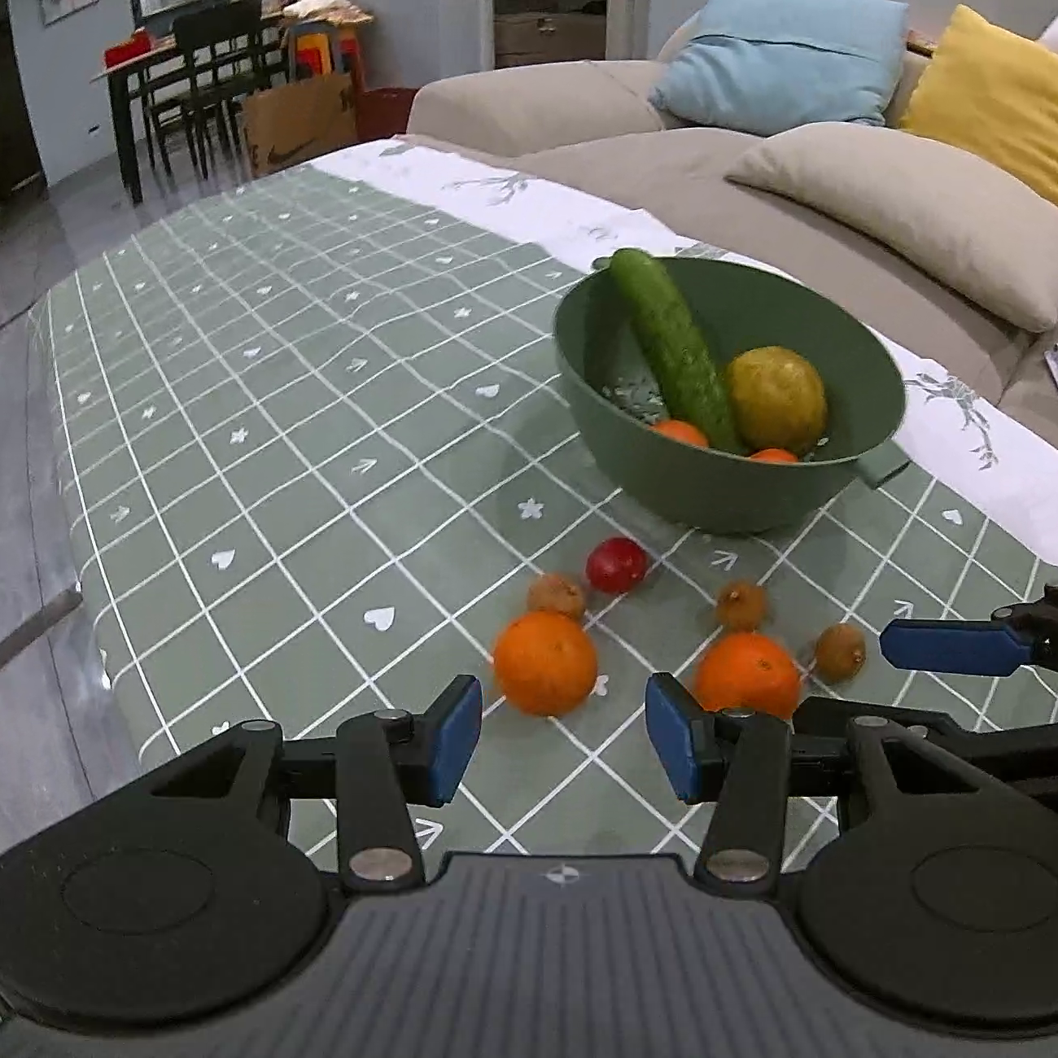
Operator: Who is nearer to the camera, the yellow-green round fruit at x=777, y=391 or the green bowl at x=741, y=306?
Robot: The nearer one is the yellow-green round fruit.
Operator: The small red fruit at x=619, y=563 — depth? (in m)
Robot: The camera is 0.283 metres from the small red fruit at x=619, y=563.
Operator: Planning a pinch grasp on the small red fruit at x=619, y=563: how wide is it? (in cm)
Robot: That'd be about 2.9 centimetres.
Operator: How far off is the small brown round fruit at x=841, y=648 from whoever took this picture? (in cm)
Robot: That's 25.5 centimetres.
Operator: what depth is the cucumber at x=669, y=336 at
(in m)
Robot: The depth is 0.321 metres.
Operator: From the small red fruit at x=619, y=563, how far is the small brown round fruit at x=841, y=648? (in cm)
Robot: I'd say 11.2 centimetres.
